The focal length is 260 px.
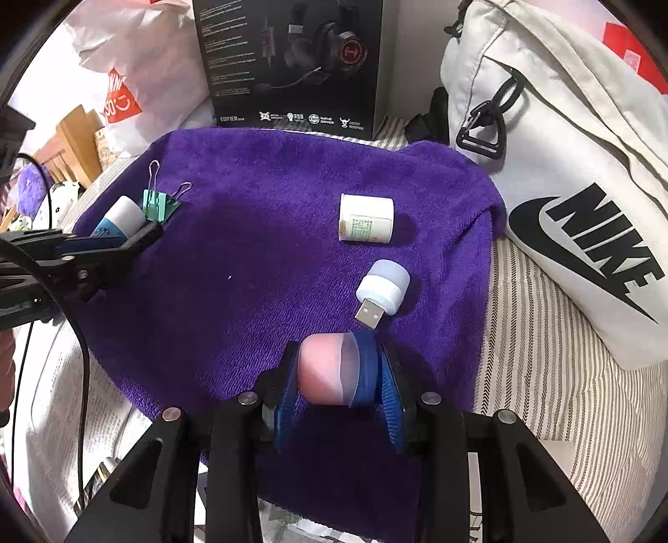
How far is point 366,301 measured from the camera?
4.94 inches

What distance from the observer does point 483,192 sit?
137 mm

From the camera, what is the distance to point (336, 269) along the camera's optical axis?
0.499 ft

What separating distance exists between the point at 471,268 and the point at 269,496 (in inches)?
6.01

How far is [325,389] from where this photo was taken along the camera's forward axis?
103 mm

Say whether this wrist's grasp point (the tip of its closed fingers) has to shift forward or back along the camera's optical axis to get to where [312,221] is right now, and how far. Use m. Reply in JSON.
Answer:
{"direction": "forward", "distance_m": 0.042}

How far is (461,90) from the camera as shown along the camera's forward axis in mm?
126

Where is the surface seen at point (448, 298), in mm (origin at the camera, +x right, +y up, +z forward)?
(59, -7, 131)

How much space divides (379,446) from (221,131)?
27.4 cm

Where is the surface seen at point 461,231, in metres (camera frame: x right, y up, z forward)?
(0.074, 0.032, 0.141)

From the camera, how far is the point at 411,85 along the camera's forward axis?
240 mm

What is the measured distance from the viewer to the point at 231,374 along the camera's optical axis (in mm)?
121

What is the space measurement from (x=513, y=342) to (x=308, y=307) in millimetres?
129

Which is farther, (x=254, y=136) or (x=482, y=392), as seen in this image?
(x=254, y=136)

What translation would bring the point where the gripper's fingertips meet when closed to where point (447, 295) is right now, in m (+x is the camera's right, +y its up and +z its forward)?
(0.059, 0.030, 0.005)

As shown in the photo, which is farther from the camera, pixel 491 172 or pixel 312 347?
pixel 491 172

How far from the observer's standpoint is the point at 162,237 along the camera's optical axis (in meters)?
0.168

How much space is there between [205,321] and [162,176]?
0.629ft

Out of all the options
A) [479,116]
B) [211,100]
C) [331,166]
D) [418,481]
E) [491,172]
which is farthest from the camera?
[211,100]

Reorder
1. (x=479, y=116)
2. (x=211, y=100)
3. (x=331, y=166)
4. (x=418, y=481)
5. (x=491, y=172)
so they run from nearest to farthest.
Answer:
(x=418, y=481) → (x=479, y=116) → (x=491, y=172) → (x=331, y=166) → (x=211, y=100)

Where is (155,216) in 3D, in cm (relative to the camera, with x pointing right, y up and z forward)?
(-15.7, 5.7, 17.3)

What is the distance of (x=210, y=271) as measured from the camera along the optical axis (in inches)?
5.99

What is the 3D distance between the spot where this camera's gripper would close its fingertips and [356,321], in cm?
1.9

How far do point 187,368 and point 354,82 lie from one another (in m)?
0.265

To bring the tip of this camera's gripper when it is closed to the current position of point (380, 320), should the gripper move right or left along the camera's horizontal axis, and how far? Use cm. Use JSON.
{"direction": "right", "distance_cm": 2.1}

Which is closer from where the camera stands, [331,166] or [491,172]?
[491,172]

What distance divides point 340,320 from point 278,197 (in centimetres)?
10.9
